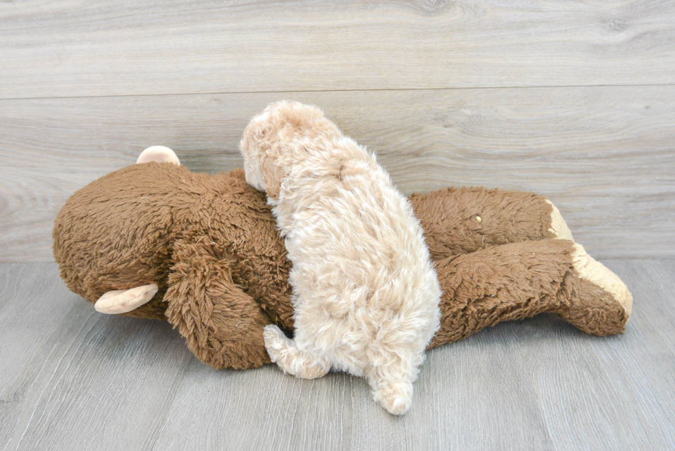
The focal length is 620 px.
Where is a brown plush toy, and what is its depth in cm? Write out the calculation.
Pixel: (248, 266)
Endpoints: (54, 246), (628, 291)
Size in pixels = √((628 - 54)² + (291 - 246)²) = 576 px
Actual size ≈ 54.7 cm
Distance = focal length × actual size / size in pixels = 620 × 54.7 / 576 = 58.9 cm
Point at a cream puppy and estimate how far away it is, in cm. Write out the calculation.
Pixel: (343, 256)
Endpoints: (288, 102), (401, 413)
Size in pixels = √((401 - 288)² + (413 - 102)²) = 331 px
Actual size ≈ 29.5 cm
Distance = focal length × actual size / size in pixels = 620 × 29.5 / 331 = 55.3 cm
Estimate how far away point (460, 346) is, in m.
0.622
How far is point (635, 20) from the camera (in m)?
0.640
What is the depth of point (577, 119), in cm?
68.0
